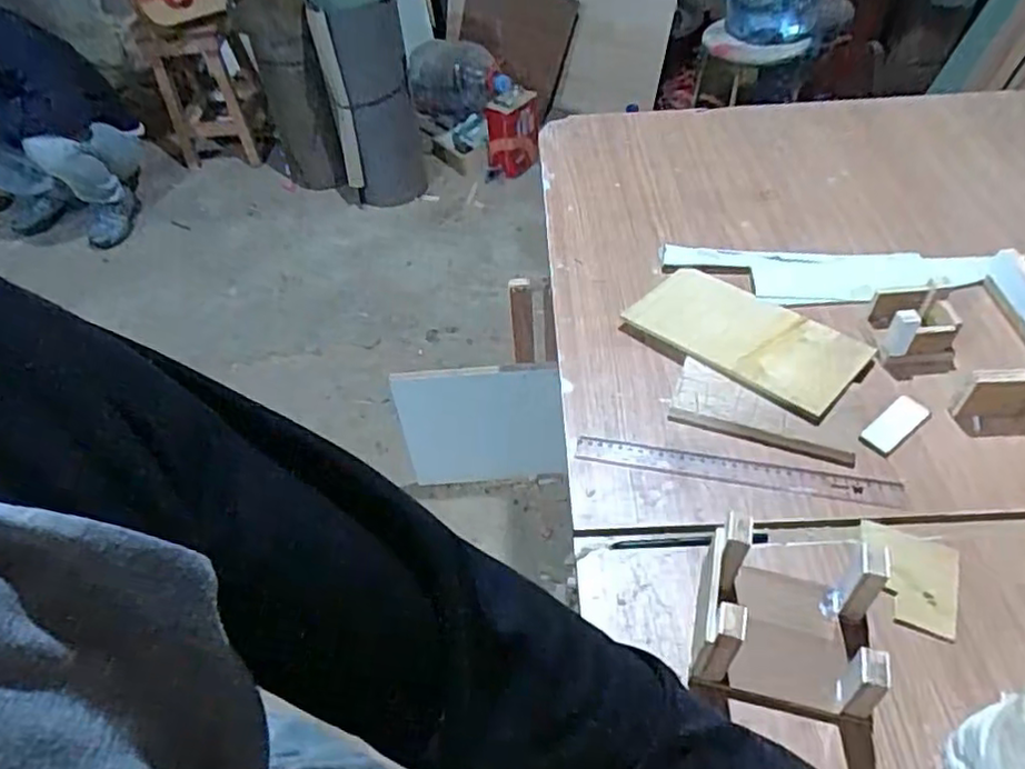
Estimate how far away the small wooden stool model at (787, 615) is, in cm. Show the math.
Edge pixels: (751, 522), (752, 701)
Actual size ≈ 13.4 cm
Apparent size = √((752 − 751)² + (701 − 522)²) = 179 px
Focal length ≈ 690 px
Depth = focal length × actual size ÷ apparent size = 690 × 13.4 ÷ 179 = 51.7 cm
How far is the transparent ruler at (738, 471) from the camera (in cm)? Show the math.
Edge pixels: (575, 449), (903, 496)
Actual size ≈ 31.7 cm
Apparent size = √((903 − 575)² + (496 − 449)²) = 331 px
Depth = focal length × actual size ÷ apparent size = 690 × 31.7 ÷ 331 = 66.1 cm
